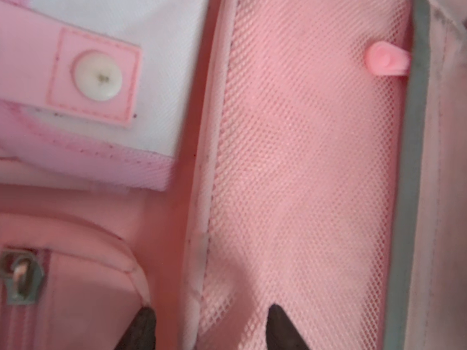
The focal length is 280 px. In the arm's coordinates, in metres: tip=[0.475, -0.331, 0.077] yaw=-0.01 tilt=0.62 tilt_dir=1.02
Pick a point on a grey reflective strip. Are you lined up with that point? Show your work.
Grey reflective strip: at (412, 178)
Spot straight below the gripper: (204, 318)
Gap right in the image ≈ 0.104 m
Gap up in the image ≈ 0.045 m
Image right, in the arm's axes = (cos(yaw), sin(yaw)) = (cos(-0.01), sin(-0.01)) = (1.000, -0.010)
Image up, in the arm's axes = (-sin(yaw), cos(yaw)) = (0.010, 1.000)
Move = gap right × image right + gap up × image up = 0.104 × (1.000, -0.010) + 0.045 × (0.010, 1.000) = (0.104, 0.044) m
New position = tip + move = (0.475, -0.331) + (0.104, 0.044) = (0.579, -0.287) m
Distance to move = √(0.104² + 0.044²) = 0.113 m
Lined up (within 0.02 m)? 0.113 ≥ 0.02, so no
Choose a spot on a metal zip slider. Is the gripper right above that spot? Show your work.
Metal zip slider: at (22, 276)
Spot straight below the gripper: (204, 318)
Gap right in the image ≈ -0.053 m
Gap up in the image ≈ 0.019 m
Image right, in the arm's axes = (cos(yaw), sin(yaw)) = (cos(-0.01), sin(-0.01)) = (1.000, -0.010)
Image up, in the arm's axes = (-sin(yaw), cos(yaw)) = (0.010, 1.000)
Move = gap right × image right + gap up × image up = -0.053 × (1.000, -0.010) + 0.019 × (0.010, 1.000) = (-0.053, 0.020) m
New position = tip + move = (0.475, -0.331) + (-0.053, 0.020) = (0.422, -0.311) m
Distance to move = √((-0.053)² + 0.020²) = 0.057 m
Lined up (within 0.02 m)? 0.057 ≥ 0.02, so no
